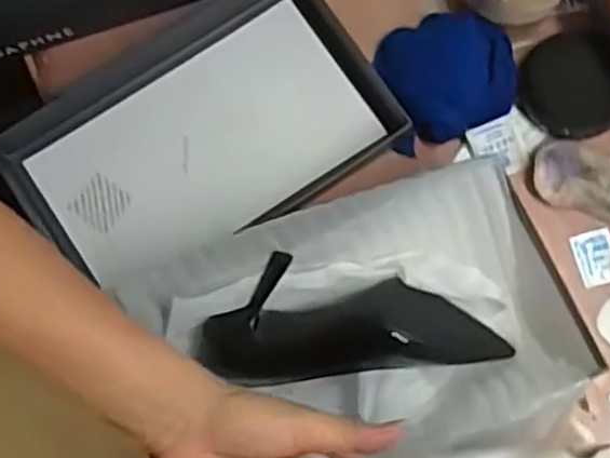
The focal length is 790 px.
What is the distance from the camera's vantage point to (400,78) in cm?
66.9

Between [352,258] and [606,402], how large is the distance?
0.804 ft

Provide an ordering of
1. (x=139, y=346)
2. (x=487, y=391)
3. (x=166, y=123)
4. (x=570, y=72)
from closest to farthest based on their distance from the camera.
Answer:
(x=139, y=346)
(x=487, y=391)
(x=166, y=123)
(x=570, y=72)

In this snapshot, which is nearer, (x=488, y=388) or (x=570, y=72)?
(x=488, y=388)

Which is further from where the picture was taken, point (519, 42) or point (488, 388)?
point (519, 42)

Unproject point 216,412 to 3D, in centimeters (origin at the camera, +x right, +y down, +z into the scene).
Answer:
(-4.8, 9.9, 42.8)

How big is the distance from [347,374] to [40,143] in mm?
328

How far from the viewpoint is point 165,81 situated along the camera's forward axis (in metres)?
0.702

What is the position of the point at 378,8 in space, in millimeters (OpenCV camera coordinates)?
(67, -200, 713)

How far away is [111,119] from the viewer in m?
0.694

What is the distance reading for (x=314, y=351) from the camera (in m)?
0.579

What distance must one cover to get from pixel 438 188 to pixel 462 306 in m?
0.098

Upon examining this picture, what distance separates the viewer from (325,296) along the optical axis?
61.2 centimetres

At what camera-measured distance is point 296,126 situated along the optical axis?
0.699 meters

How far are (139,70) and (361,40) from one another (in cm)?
19.9

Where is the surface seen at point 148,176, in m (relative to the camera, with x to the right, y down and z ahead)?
(-0.135, -0.045, 0.688)

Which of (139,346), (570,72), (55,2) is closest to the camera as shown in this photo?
(139,346)

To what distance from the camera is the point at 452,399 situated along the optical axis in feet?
1.892

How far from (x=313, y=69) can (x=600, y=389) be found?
1.208 feet

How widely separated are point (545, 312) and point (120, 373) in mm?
364

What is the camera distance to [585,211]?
66.5 cm

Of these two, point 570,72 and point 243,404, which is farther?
point 570,72

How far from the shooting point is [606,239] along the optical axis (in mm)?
660
